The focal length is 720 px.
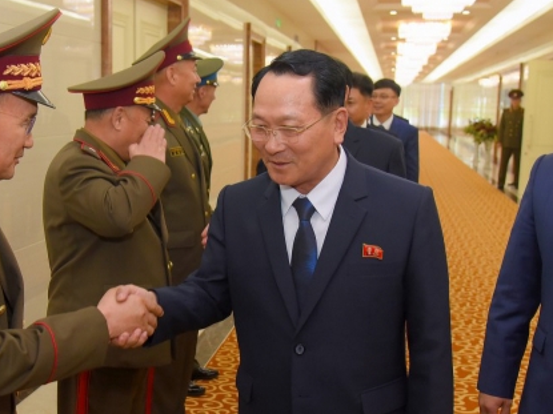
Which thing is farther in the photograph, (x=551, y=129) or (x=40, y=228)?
(x=551, y=129)

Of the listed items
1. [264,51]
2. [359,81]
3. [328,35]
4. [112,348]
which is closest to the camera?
[112,348]

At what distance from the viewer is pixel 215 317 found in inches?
79.5

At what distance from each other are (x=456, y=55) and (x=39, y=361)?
85.6ft

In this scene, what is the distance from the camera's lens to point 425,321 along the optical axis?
171 cm

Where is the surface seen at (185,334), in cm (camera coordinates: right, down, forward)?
(-43, 61, 342)

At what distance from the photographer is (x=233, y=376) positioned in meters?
4.38

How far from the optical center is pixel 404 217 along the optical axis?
1.72 metres

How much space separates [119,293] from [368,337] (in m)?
0.69

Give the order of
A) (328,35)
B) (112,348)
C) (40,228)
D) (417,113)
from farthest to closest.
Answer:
(417,113)
(328,35)
(40,228)
(112,348)

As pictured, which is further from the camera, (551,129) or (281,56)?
(551,129)

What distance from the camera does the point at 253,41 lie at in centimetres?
1111

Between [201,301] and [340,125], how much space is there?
1.99ft

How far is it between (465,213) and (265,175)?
30.9 feet

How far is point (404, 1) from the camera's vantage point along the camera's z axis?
36.0 feet

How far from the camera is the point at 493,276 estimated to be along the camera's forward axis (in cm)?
707

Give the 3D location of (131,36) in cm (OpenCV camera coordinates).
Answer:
(-119, -140, 589)

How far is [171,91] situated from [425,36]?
45.0 ft

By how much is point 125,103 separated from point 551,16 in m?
12.9

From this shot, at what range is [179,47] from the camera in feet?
11.6

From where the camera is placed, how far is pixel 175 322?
1981mm

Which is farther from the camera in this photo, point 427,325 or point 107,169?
point 107,169

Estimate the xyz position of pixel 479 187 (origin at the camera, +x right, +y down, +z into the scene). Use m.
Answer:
(3.95, -0.39, 14.45)
